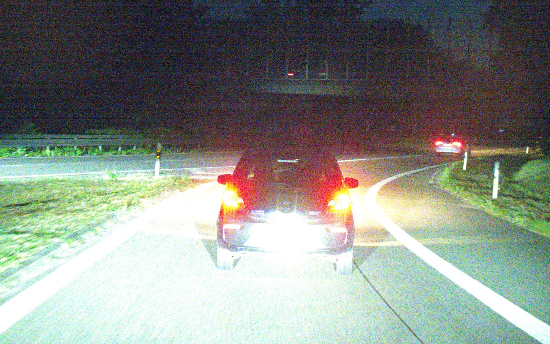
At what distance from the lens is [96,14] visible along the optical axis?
241 ft

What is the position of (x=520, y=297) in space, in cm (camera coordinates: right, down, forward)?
(263, 136, 1044)

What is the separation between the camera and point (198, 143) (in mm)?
54689

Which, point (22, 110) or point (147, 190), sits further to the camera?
point (22, 110)

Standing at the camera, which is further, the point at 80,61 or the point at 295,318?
the point at 80,61

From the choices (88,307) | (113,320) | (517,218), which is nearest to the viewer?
(113,320)

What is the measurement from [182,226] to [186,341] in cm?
922

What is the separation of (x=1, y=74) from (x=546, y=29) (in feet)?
120

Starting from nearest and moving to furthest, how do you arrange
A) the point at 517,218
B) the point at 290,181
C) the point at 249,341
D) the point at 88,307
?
the point at 249,341
the point at 88,307
the point at 290,181
the point at 517,218

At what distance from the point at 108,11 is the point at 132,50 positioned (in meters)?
5.64

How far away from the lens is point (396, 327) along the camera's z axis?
28.1ft

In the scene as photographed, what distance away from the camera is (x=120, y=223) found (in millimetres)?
16665

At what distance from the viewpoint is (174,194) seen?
23.3 meters

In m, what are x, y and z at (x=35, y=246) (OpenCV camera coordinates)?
(-3.04, 1.00, 12.57)

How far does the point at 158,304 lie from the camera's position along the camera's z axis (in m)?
9.30

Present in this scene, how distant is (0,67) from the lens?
62.3 m

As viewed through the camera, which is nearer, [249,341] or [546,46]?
[249,341]

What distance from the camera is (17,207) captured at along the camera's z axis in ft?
63.9

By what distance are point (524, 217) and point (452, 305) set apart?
12.4 metres

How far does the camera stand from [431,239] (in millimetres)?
16640

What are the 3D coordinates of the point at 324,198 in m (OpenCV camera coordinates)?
(0.54, 0.31, 10.41)

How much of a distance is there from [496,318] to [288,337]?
2.30m

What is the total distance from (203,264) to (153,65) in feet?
216
